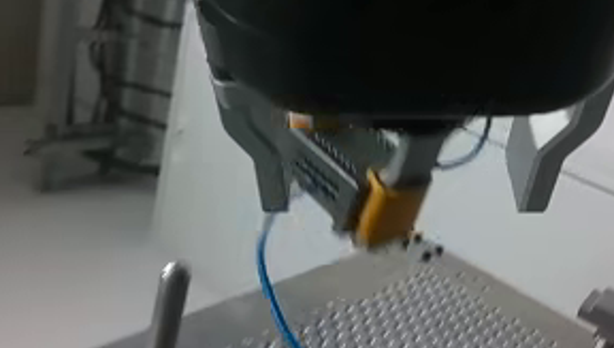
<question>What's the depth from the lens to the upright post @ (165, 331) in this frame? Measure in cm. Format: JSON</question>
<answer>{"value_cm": 27.6}</answer>
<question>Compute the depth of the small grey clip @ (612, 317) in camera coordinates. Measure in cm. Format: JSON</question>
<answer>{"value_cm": 42.1}</answer>
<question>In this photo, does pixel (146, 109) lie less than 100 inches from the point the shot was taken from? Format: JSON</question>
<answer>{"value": true}</answer>
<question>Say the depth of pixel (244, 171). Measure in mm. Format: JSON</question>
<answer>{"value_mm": 1588}</answer>
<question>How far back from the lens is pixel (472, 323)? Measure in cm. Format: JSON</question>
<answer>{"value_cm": 59.1}</answer>
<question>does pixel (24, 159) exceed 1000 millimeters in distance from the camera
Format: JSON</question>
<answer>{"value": true}</answer>
